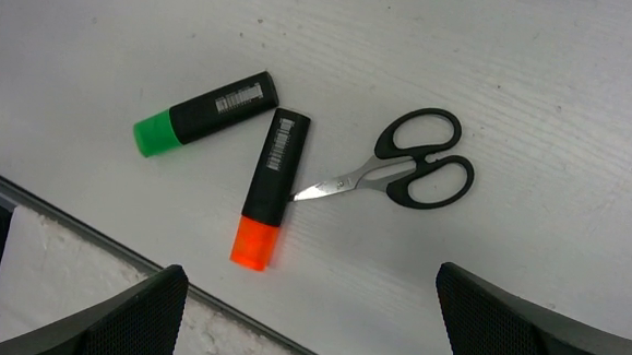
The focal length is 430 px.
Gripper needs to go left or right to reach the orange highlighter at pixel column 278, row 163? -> left
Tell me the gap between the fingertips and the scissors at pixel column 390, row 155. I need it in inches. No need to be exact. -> about 5 in
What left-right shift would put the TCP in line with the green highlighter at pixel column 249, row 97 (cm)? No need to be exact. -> 4 cm left
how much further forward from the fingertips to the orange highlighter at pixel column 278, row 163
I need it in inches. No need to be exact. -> about 5 in
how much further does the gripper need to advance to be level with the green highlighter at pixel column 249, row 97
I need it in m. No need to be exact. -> about 0.15 m
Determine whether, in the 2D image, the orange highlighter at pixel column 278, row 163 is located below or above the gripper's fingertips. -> above
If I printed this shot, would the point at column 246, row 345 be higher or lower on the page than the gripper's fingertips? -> lower
